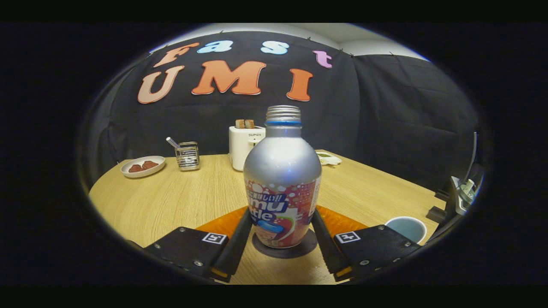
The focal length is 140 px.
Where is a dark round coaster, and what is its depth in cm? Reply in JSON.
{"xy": [311, 244], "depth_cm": 14.8}
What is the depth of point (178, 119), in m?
0.473
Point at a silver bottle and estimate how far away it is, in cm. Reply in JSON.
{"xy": [282, 166], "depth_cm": 9.5}
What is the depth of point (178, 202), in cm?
21.3
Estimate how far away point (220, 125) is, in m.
0.556
